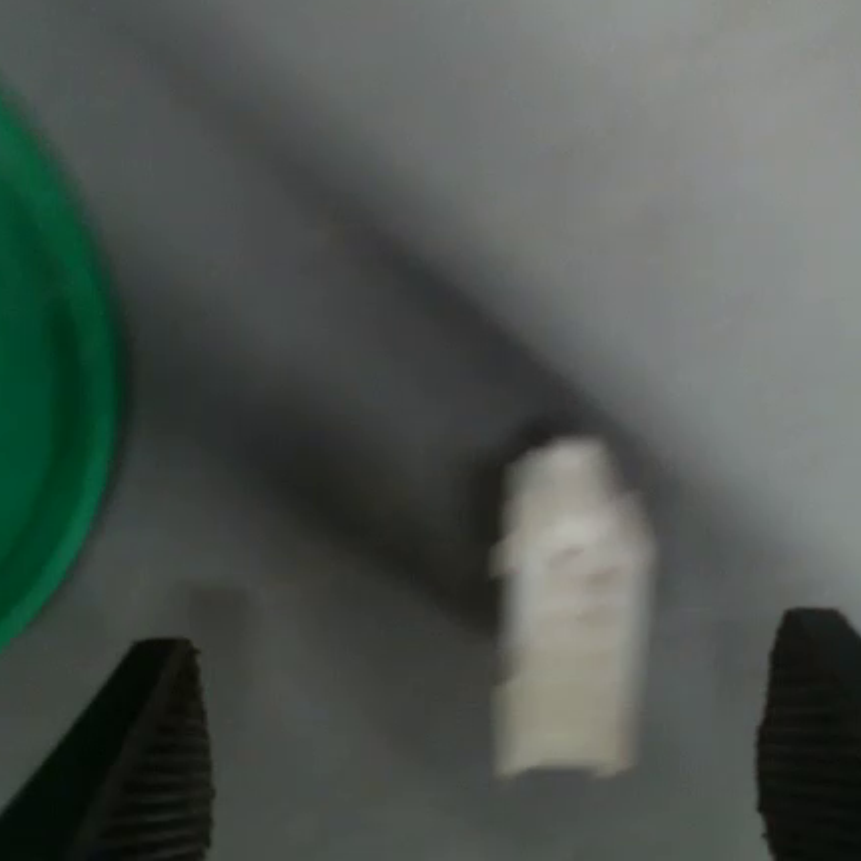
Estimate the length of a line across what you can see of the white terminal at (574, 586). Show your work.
True size ≈ 3.3 cm
Edges: (574, 437), (574, 770)
Size in pixels = 770 − 437 = 333 px
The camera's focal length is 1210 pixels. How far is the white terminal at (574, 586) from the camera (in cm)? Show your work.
Distance from the camera = focal length × true size ÷ size in pixels = 1210 × 3.3 ÷ 333 = 12.0 cm
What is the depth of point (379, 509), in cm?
13.9
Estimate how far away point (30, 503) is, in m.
0.135
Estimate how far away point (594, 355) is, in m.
0.132
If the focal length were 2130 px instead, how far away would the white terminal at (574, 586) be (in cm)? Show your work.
Distance from the camera = focal length × true size ÷ size in pixels = 2130 × 3.3 ÷ 333 = 21.1 cm
